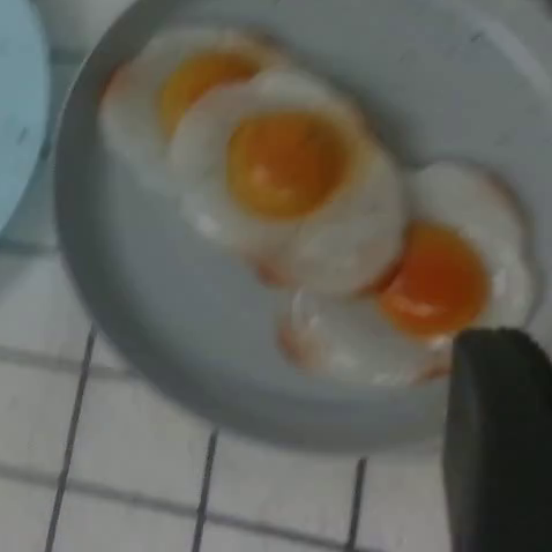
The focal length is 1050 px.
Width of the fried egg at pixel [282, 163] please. 85 mm
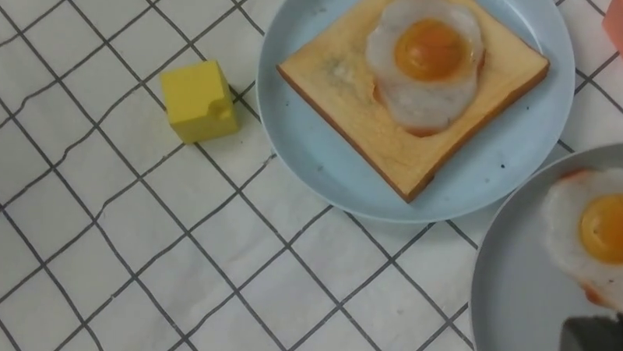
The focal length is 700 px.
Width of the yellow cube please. 38 mm
